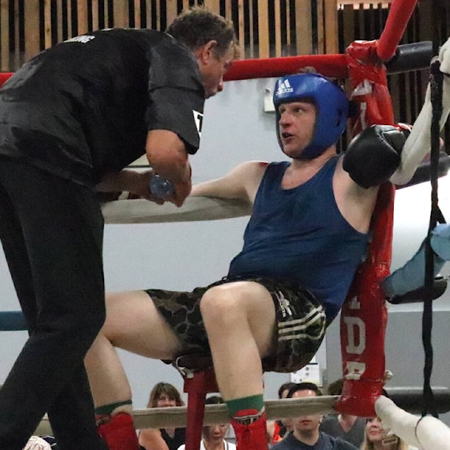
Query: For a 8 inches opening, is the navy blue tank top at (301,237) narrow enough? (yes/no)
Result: no
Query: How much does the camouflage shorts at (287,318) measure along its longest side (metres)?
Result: roughly 0.51 metres
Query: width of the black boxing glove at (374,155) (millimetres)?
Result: roughly 156 millimetres
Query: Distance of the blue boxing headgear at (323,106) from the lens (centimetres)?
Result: roughly 433 centimetres
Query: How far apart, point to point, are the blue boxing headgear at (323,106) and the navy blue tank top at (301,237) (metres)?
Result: roughly 0.42 metres
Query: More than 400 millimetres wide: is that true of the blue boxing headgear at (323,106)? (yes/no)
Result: no
